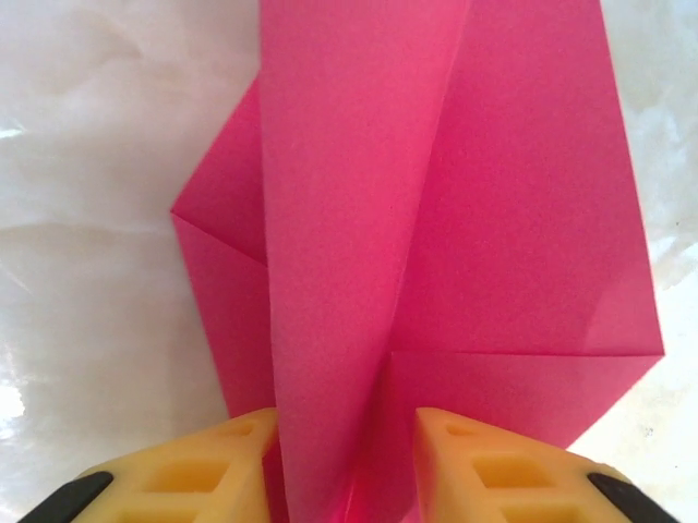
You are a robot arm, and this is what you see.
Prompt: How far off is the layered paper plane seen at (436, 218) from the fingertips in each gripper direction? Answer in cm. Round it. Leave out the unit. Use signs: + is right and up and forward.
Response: [2, 4, 2]

